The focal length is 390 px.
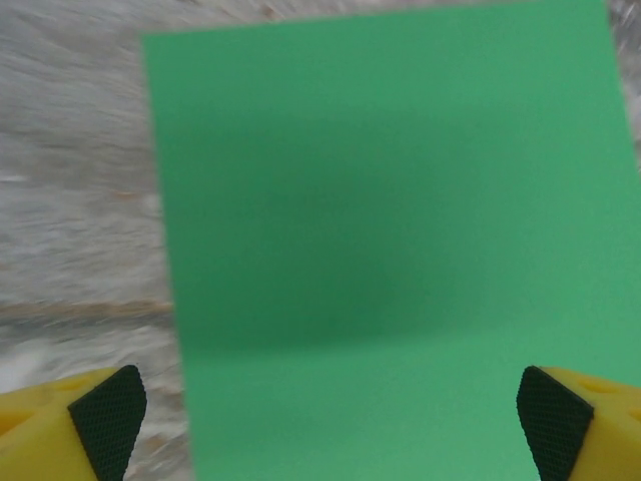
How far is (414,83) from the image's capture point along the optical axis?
0.156 meters

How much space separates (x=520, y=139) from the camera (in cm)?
15.8

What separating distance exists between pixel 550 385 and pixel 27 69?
19.5cm

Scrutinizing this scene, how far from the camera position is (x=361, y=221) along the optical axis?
150mm

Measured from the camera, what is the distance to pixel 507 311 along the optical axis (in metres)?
0.151

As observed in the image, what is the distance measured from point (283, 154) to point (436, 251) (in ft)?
0.226

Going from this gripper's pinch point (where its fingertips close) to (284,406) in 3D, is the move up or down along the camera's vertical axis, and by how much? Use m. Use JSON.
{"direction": "down", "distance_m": 0.025}

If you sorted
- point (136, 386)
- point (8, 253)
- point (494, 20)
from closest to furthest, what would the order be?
point (136, 386), point (8, 253), point (494, 20)

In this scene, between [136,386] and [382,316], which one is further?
[382,316]

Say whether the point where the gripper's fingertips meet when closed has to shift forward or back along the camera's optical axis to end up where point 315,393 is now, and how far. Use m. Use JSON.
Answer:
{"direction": "forward", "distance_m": 0.050}

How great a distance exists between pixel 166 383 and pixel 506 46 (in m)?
0.187

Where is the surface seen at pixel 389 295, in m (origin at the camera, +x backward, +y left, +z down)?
(-0.148, -0.024, 0.020)

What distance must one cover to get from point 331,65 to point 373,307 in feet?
0.313

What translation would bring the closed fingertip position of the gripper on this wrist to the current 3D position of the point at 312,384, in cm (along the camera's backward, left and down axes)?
(-5.1, 0.6, 1.7)

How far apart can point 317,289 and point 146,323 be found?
0.207ft

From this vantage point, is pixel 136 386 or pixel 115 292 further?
pixel 115 292

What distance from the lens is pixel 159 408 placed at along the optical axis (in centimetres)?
13.9

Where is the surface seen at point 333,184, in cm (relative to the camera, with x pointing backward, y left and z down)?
(-15.0, -0.3, -2.1)

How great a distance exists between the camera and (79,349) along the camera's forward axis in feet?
0.453

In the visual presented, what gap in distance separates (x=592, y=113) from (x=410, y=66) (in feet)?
0.259

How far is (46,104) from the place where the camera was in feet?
0.474

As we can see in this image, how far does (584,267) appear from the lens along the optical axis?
0.510 ft

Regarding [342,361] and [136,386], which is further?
[342,361]

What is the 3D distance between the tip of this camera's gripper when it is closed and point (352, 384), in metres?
0.055

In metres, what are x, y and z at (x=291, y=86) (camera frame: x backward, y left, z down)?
(-0.152, 0.013, -0.060)

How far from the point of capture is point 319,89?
0.502ft

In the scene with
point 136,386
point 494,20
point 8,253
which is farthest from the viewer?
point 494,20
